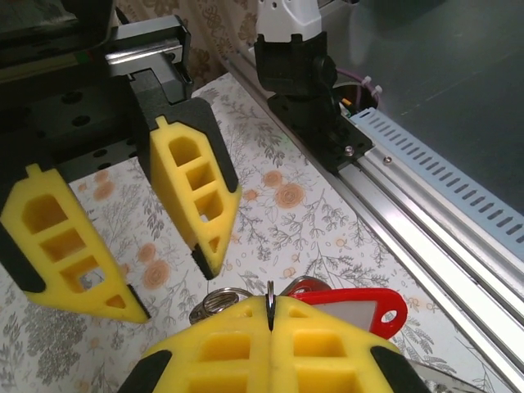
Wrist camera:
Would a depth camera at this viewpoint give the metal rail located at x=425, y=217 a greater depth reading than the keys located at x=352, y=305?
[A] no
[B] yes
[B]
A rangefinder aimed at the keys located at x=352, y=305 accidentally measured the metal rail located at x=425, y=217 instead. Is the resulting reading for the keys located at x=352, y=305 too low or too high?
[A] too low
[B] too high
[B]
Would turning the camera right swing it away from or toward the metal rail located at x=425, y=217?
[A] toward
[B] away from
[A]
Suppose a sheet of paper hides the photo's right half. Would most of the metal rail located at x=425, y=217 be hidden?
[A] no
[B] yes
[B]
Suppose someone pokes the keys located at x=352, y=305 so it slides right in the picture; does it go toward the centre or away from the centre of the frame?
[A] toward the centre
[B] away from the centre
[B]
